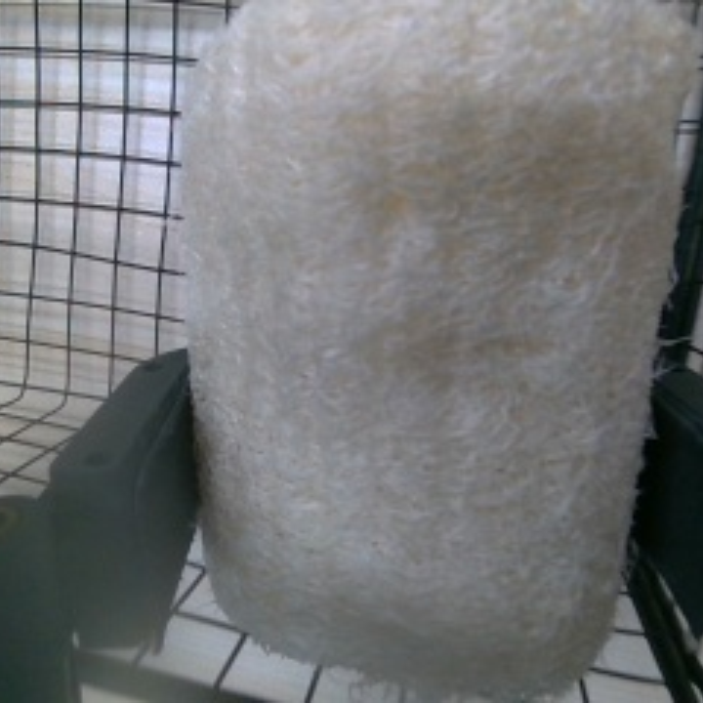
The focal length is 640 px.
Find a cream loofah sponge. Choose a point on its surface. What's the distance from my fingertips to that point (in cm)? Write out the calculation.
Where the fingertips would meet: at (398, 388), depth: about 11.2 cm
Cream loofah sponge: at (432, 338), depth: about 6.3 cm
Forward = object depth - fingertip depth = 6.3 - 11.2 = -4.9 cm
Right of the fingertips: about -0.1 cm
Down from the fingertips: about -0.8 cm
Straight-line distance = sqrt(forward^2 + right^2 + down^2) = sqrt((-4.9)^2 + (-0.1)^2 + (-0.8)^2) = 5.0 cm
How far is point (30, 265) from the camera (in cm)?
17.4
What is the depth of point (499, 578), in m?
0.070
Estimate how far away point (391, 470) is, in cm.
6.7
